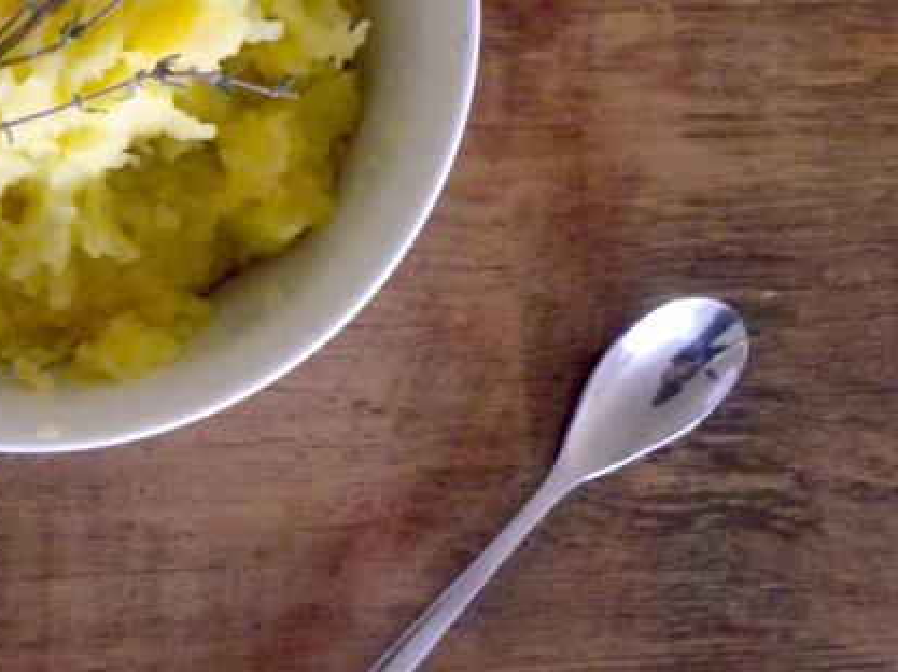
**Please tell me the depth of the spoon bowl located at (655, 386) as seen from the camera. Measure in centimeters. A rough figure will do. Number only.**
44

**Camera distance of point (429, 496)? Measure in centimeters. A rough figure will do. Number only.**
44

**How far is the spoon bowl located at (655, 386) to point (121, 306)? Measure in centimeters. A rough figure will do. Number only.**
11

**How far does point (177, 190) sit from point (657, 406)? Measure in centimeters. A rough figure will do. Number only.**
10

**Tell me the distance from the camera to point (657, 406). Measure in centimeters. A rough figure will do. Number only.**
44

